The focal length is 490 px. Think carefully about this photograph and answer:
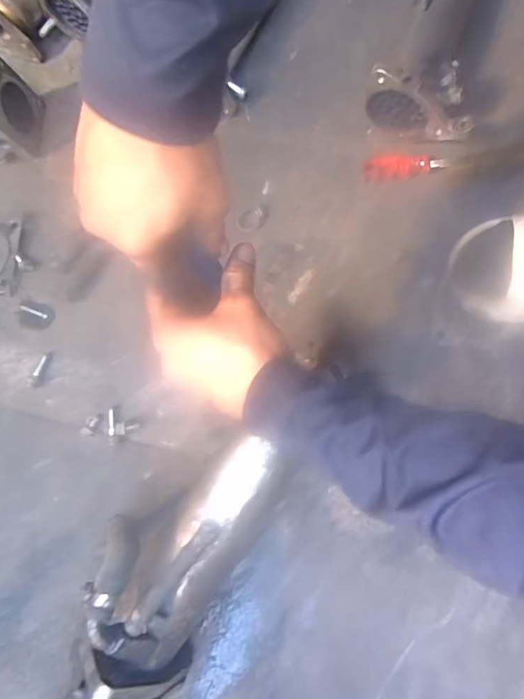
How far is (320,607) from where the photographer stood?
53.6 cm

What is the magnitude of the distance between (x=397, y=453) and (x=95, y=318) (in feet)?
1.60

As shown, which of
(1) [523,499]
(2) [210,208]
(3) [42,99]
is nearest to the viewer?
(1) [523,499]

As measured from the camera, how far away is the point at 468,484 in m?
0.24

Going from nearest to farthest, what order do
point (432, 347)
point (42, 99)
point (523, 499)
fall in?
point (523, 499)
point (432, 347)
point (42, 99)

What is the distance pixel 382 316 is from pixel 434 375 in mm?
94

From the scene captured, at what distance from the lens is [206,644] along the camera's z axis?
54.8cm

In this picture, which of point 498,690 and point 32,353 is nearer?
point 498,690

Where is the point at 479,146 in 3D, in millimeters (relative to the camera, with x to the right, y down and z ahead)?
(284, -265, 581)

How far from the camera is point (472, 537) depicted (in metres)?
0.24

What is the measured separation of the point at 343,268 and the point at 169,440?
0.29m

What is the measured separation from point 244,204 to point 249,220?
0.075 feet

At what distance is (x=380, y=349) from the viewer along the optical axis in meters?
0.58

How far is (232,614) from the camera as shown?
55.1 cm

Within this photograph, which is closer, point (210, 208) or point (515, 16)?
point (210, 208)

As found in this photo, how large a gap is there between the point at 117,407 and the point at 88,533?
13.7 centimetres

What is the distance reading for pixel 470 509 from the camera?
0.773ft

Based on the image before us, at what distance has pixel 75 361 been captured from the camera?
2.104ft

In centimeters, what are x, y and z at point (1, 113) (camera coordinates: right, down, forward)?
(-32.1, -30.2, 63.3)

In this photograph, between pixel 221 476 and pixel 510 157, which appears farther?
pixel 510 157

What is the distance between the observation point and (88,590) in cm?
45.0

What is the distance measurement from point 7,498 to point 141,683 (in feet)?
0.88

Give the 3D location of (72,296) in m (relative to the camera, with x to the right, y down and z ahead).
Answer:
(-0.234, -0.074, 0.655)
